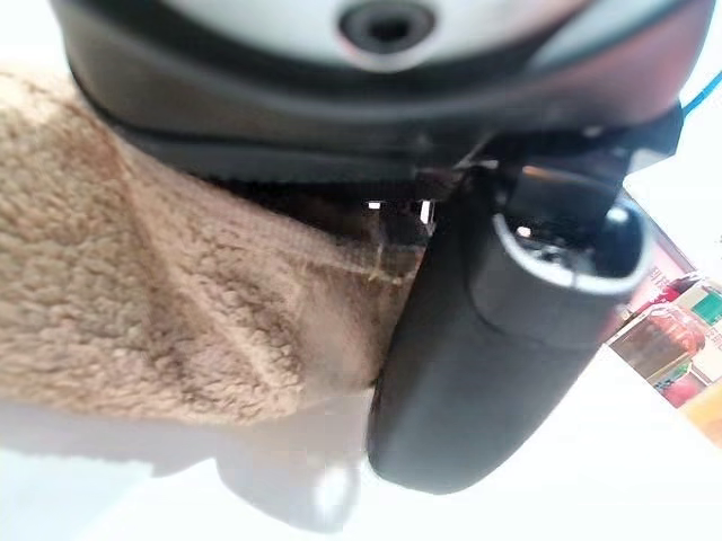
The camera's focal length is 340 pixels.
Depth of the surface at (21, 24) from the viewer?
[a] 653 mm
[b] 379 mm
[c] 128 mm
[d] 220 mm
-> c
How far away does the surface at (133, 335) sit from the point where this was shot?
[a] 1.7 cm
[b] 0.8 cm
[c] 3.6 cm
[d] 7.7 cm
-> d
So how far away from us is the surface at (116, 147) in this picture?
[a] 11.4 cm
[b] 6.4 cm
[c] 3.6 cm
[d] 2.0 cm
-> b
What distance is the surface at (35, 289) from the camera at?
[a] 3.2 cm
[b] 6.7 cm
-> b
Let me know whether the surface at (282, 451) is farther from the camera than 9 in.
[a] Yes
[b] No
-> b
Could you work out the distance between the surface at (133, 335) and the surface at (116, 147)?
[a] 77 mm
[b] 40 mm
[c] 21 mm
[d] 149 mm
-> b
